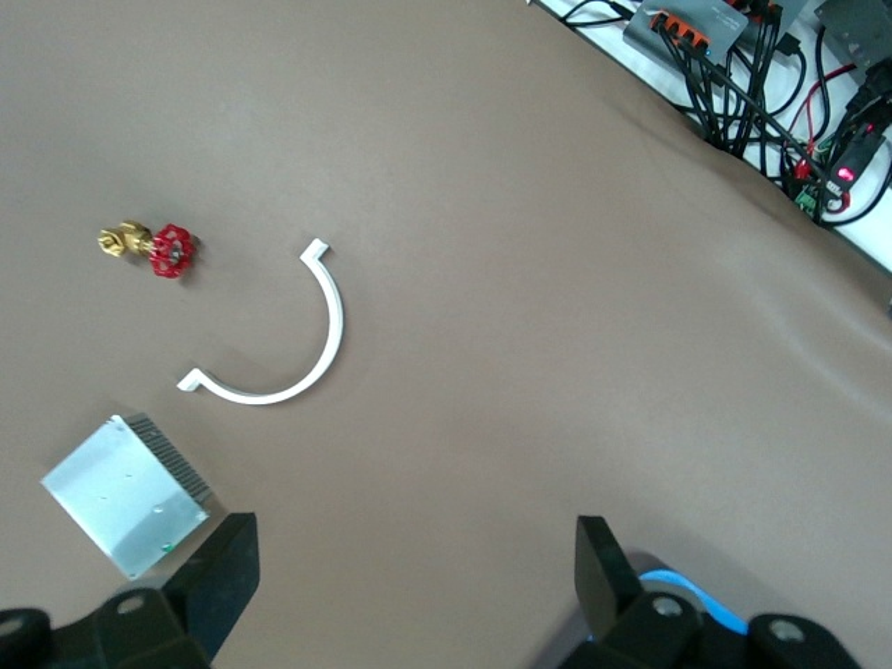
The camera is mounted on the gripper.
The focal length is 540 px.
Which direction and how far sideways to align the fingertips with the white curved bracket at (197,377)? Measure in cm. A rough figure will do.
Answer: Maybe 23 cm left.
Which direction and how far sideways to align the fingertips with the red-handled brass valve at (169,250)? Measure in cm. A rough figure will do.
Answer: Maybe 25 cm left.
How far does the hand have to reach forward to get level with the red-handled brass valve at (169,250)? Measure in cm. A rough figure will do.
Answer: Approx. 34 cm.
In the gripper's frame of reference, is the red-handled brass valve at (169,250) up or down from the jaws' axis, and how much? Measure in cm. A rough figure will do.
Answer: The gripper should go 12 cm up.
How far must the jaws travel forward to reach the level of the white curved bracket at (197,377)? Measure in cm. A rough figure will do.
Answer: That'd be 35 cm.
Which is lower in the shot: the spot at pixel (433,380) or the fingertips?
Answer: In the shot, the fingertips appear lower than the spot at pixel (433,380).
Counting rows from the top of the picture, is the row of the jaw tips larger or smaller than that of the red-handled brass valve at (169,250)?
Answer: The row number is larger for the jaw tips.
